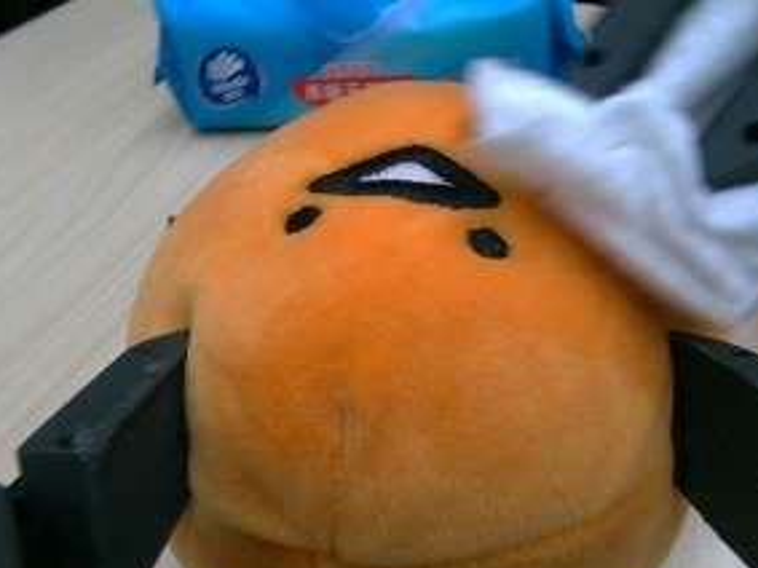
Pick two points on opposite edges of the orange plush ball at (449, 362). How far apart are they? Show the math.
Actual size ≈ 6.5 cm
Edge pixels: (189, 371), (669, 356)
Size in pixels = √((669 - 189)² + (371 - 356)²) = 480 px
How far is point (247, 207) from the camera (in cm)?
8.5
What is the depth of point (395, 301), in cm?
7.0
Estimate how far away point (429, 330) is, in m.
0.069
